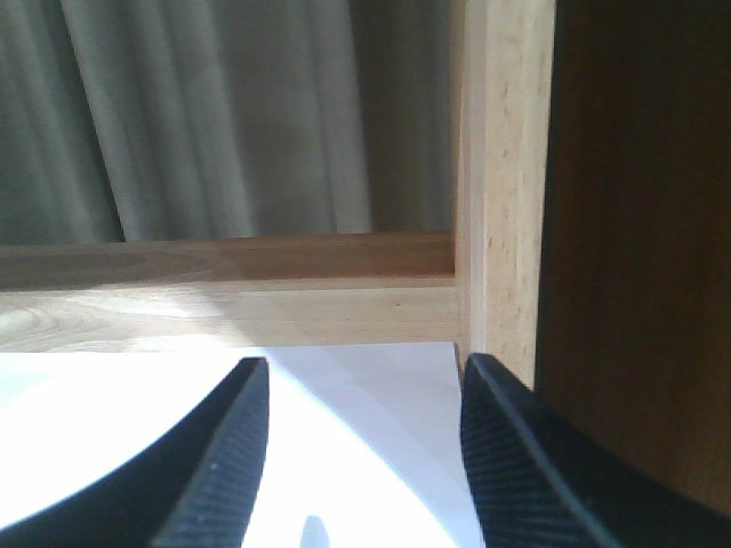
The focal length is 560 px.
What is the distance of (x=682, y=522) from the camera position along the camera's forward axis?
0.060 m

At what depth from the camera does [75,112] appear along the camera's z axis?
61.0 centimetres

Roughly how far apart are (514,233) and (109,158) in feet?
1.879

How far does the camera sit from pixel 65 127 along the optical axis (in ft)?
2.030

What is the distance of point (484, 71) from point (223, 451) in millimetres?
107

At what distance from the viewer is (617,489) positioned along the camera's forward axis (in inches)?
2.65

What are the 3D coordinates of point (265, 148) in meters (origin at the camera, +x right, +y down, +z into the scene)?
(-0.111, -0.119, 0.625)

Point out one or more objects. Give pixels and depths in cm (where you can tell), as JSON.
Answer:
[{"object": "curtain", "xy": [229, 114], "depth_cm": 61.0}, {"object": "paper", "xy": [376, 446]}]

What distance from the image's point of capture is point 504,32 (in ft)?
0.435

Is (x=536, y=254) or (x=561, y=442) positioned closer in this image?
(x=561, y=442)

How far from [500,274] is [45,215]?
665 millimetres

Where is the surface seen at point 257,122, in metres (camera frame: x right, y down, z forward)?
(-0.118, -0.145, 0.616)

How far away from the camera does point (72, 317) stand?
0.376 metres

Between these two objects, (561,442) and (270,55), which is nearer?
(561,442)

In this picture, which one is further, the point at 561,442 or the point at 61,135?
the point at 61,135

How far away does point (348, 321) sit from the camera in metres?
0.358

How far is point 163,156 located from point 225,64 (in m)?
0.122

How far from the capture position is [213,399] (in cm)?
9.4
